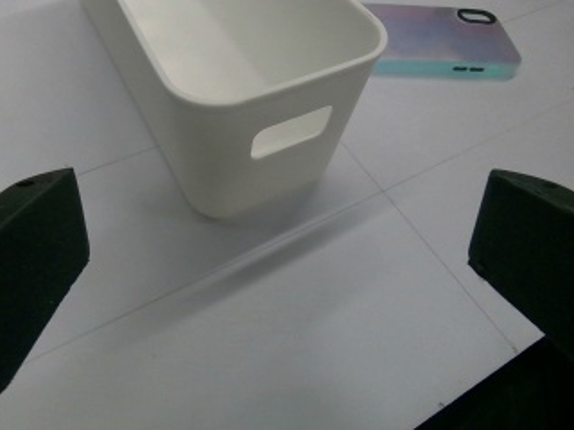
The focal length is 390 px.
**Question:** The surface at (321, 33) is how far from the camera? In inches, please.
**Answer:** The depth is 7.9 inches.

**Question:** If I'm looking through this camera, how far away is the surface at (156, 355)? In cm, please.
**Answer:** Approximately 17.7 centimetres.

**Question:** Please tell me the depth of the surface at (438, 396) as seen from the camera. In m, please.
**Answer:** 0.186 metres or so.

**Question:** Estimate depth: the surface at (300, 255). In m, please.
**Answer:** 0.214 metres.

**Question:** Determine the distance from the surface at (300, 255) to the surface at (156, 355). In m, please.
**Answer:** Just about 0.089 metres.

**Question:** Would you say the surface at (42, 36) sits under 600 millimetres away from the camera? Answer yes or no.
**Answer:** yes

